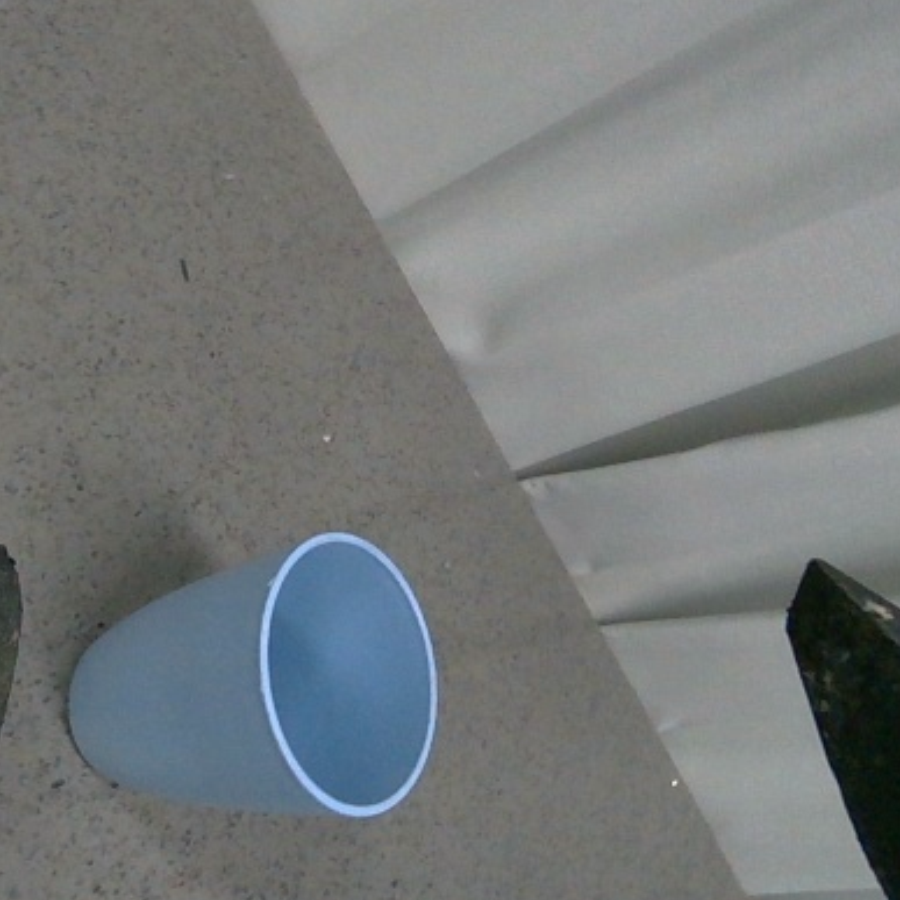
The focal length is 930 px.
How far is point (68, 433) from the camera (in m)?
0.342
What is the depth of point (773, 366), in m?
0.508
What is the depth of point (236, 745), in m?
0.244
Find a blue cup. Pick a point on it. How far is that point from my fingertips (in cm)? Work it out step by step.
Where the fingertips would meet: at (396, 614), depth ≈ 10.2 cm
Blue cup: at (256, 719), depth ≈ 23.7 cm
Ahead = object depth - fingertip depth = 23.7 - 10.2 = 13.5 cm
Right of the fingertips ≈ -2.4 cm
Down from the fingertips ≈ 5.6 cm
Total distance = sqrt(ahead^2 + right^2 + down^2) = sqrt(13.5^2 + (-2.4)^2 + 5.6^2) = 14.8 cm
